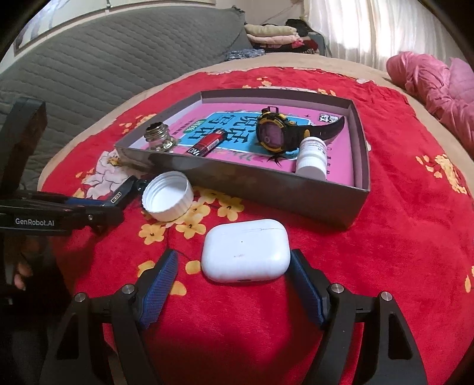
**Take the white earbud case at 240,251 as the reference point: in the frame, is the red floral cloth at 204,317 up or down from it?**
down

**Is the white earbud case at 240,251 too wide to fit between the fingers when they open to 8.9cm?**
no

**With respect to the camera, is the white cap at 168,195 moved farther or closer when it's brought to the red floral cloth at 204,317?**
closer

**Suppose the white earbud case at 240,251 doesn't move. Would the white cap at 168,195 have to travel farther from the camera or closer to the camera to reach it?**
closer

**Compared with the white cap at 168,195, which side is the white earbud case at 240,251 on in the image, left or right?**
right

